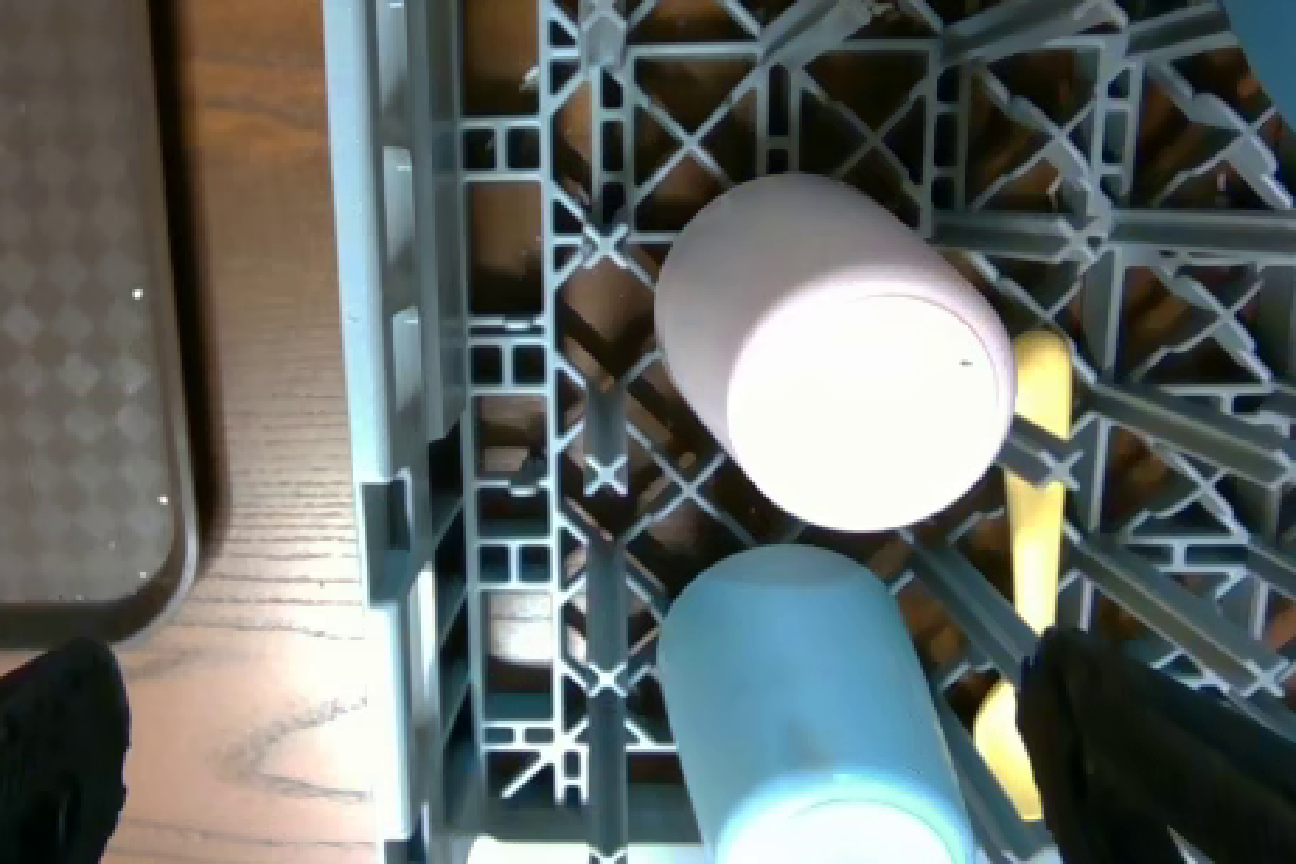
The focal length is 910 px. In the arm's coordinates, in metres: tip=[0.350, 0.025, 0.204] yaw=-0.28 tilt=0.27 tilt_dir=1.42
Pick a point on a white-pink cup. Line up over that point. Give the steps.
White-pink cup: at (859, 354)
Where the gripper would land: (581, 391)
Error right in the image ≈ 0.055 m
Error up in the image ≈ 0.027 m
Image right, in the arm's axes = (cos(yaw), sin(yaw)) = (cos(-0.28), sin(-0.28)) = (0.961, -0.276)
Image up, in the arm's axes = (-sin(yaw), cos(yaw)) = (0.276, 0.961)
Move = error right × image right + error up × image up = 0.055 × (0.961, -0.276) + 0.027 × (0.276, 0.961) = (0.060, 0.011) m
Goal = tip + move = (0.350, 0.025) + (0.060, 0.011) = (0.410, 0.036) m
Length of the move = √(0.060² + 0.011²) = 0.061 m
Lined up to begin with (within 0.02 m)? 0.061 ≥ 0.02, so no
